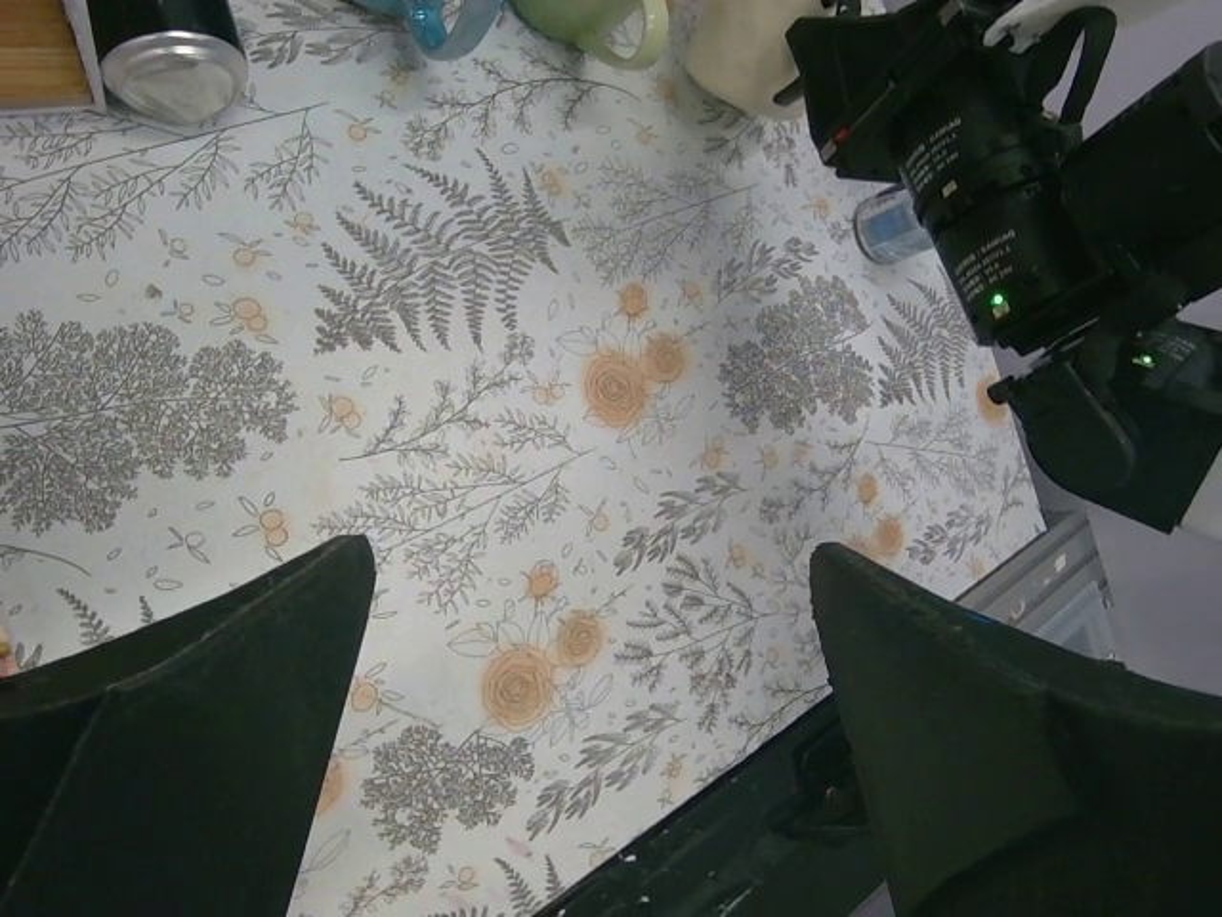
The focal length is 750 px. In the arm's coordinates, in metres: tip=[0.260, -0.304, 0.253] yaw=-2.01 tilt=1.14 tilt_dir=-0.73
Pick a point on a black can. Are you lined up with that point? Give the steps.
Black can: at (172, 56)
Spot straight below the gripper: (325, 580)
Gap right in the picture ≈ -0.082 m
Gap up in the picture ≈ 0.197 m
Picture right, in the arm's axes = (cos(yaw), sin(yaw)) = (cos(-2.01), sin(-2.01)) = (-0.425, -0.905)
Picture up, in the arm's axes = (-sin(yaw), cos(yaw)) = (0.905, -0.425)
Move = gap right × picture right + gap up × picture up = -0.082 × (-0.425, -0.905) + 0.197 × (0.905, -0.425) = (0.213, -0.010) m
New position = tip + move = (0.260, -0.304) + (0.213, -0.010) = (0.473, -0.314) m
Distance to move = √(0.213² + (-0.010)²) = 0.213 m
Lined up (within 0.02 m)? 0.213 ≥ 0.02, so no
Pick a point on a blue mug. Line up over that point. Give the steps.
Blue mug: at (440, 42)
Spot straight below the gripper: (325, 580)
Gap right in the picture ≈ 0.026 m
Gap up in the picture ≈ 0.259 m
Picture right, in the arm's axes = (cos(yaw), sin(yaw)) = (cos(-2.01), sin(-2.01)) = (-0.425, -0.905)
Picture up, in the arm's axes = (-sin(yaw), cos(yaw)) = (0.905, -0.425)
Move = gap right × picture right + gap up × picture up = 0.026 × (-0.425, -0.905) + 0.259 × (0.905, -0.425) = (0.223, -0.134) m
New position = tip + move = (0.260, -0.304) + (0.223, -0.134) = (0.483, -0.438) m
Distance to move = √(0.223² + (-0.134)²) = 0.260 m
Lined up to begin with (within 0.02 m)? 0.260 ≥ 0.02, so no
